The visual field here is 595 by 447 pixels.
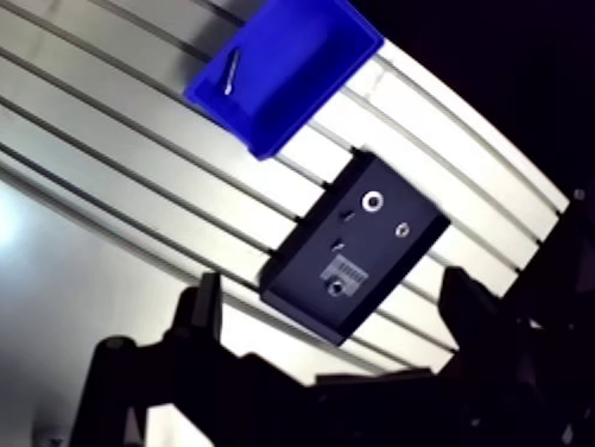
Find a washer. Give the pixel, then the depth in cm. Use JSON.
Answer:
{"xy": [374, 200], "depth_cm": 51.4}

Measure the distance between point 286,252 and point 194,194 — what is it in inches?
4.88

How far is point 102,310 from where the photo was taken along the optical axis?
520mm

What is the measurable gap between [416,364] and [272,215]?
309 mm

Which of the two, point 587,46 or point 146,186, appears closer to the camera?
point 146,186

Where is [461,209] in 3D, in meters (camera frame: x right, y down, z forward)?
(0.203, -0.017, 0.539)

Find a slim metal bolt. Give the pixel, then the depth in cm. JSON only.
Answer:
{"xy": [230, 73], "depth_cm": 44.0}

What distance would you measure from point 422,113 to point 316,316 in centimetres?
27.2

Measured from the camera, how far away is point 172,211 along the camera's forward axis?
49.6 cm

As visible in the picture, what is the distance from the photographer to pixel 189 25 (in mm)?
427

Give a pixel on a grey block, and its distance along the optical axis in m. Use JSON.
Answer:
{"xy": [342, 268], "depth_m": 0.539}

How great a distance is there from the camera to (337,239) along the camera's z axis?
20.67 inches

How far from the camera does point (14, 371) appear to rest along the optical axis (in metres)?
0.540

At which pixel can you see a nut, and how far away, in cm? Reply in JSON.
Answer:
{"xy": [402, 230], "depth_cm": 53.2}

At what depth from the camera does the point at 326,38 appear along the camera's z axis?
1.475ft

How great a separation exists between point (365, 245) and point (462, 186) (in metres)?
0.141

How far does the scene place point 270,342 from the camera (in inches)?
22.05

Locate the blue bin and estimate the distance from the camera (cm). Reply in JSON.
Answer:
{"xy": [298, 61], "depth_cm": 45.4}

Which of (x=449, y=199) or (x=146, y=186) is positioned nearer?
(x=146, y=186)

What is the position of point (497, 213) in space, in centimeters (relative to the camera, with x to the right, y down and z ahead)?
(25.8, -1.3, 54.8)

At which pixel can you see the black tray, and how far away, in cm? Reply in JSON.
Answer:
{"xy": [301, 285], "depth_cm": 54.0}

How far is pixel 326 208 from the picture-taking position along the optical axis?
1.653 feet

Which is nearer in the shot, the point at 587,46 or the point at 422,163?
the point at 422,163
